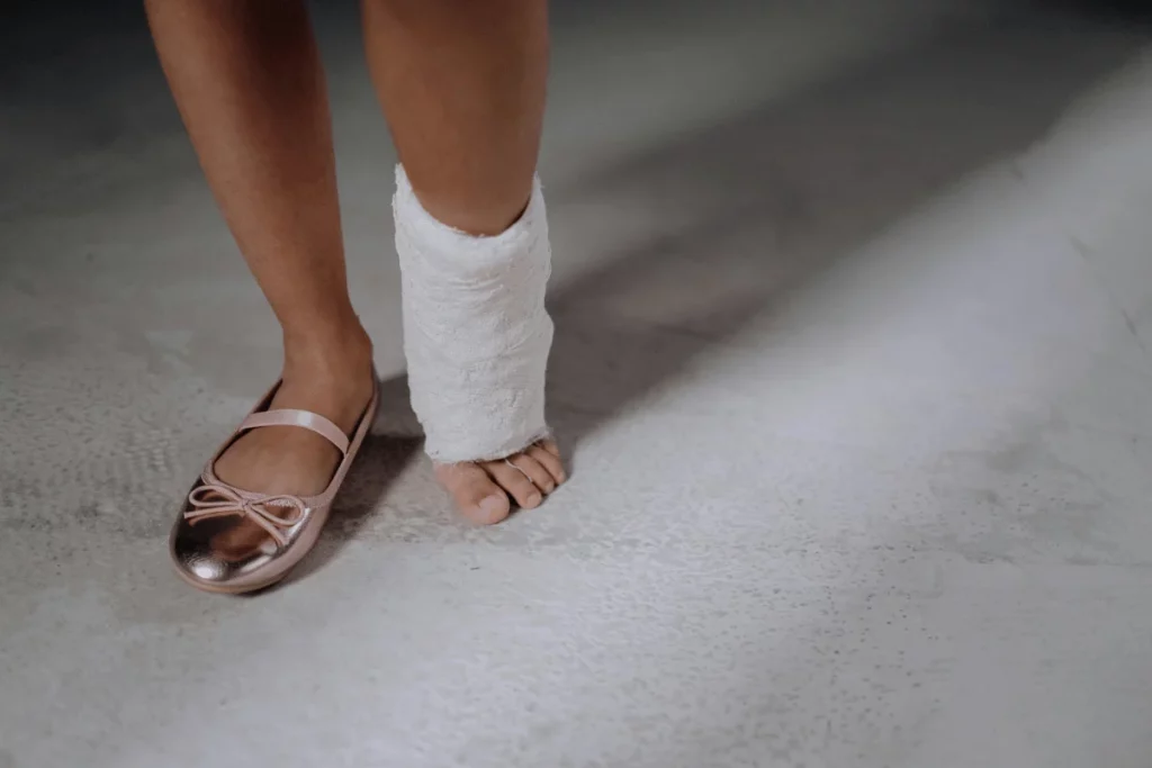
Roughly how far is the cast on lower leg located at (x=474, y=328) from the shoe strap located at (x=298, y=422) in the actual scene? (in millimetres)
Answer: 146 millimetres
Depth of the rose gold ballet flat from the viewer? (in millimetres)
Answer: Roughly 759 millimetres.
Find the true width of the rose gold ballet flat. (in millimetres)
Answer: I'd put it at 76 millimetres.
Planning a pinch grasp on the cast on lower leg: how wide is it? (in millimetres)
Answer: Probably around 82 millimetres.
